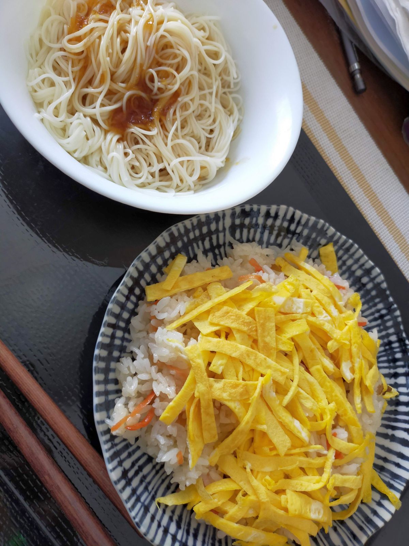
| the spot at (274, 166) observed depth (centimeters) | 23.3 |
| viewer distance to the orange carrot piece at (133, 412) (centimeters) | 22.2 |
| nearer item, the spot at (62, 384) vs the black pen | spot at (62, 384) |
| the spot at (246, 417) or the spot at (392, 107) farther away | spot at (392, 107) |
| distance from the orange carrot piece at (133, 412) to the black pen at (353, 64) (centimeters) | 23.9 |
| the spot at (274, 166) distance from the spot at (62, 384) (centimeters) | 13.5 |
